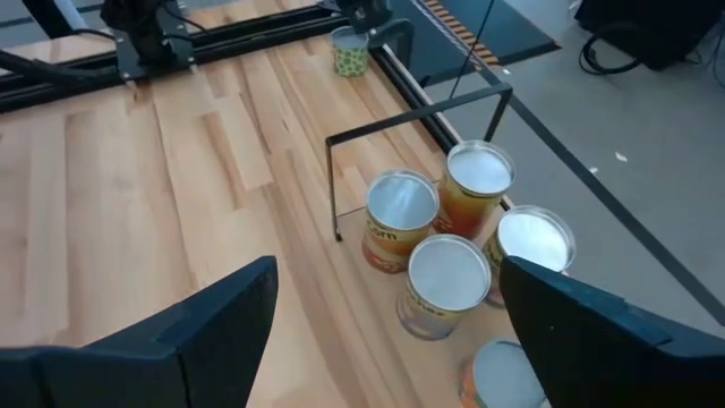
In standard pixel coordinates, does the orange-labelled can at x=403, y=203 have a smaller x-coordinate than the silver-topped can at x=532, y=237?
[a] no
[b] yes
b
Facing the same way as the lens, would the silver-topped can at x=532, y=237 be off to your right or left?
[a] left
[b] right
b
